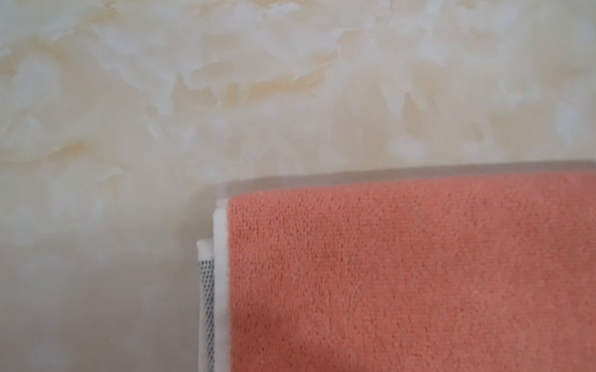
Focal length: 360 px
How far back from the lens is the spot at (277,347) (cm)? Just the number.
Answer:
12.1
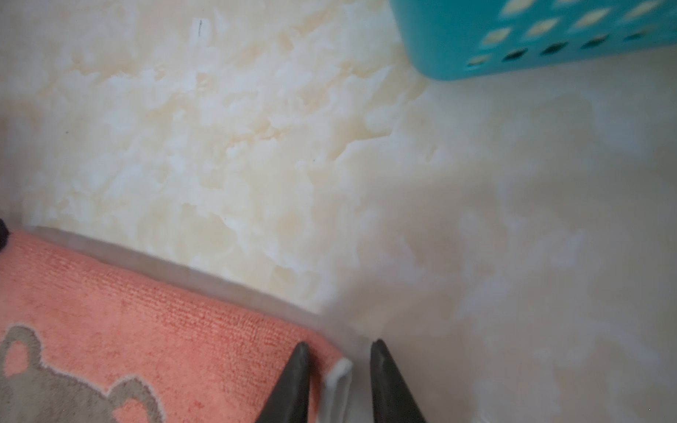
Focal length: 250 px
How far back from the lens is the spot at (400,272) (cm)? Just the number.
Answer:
9.8
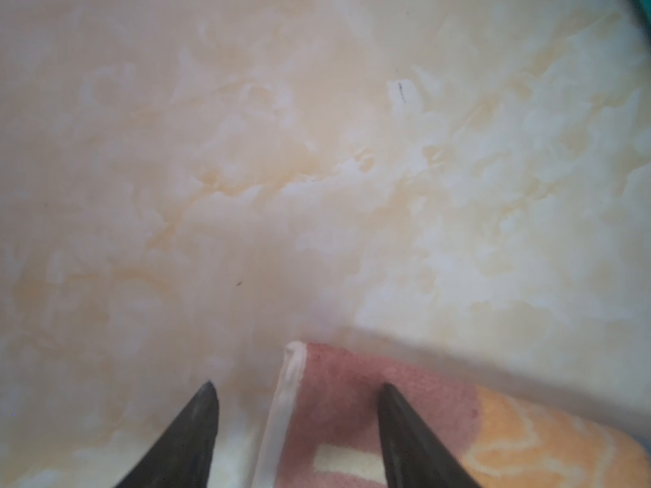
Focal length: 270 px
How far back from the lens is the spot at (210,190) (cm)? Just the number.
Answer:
10.6
